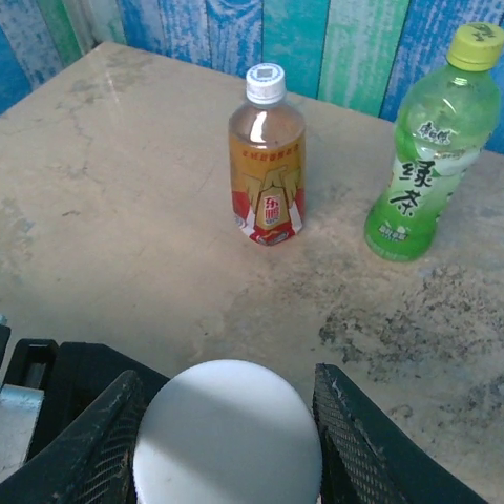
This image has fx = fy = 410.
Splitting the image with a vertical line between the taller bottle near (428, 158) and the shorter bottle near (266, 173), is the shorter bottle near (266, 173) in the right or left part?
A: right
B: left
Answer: B
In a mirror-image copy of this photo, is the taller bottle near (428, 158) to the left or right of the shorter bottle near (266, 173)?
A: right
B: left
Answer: B
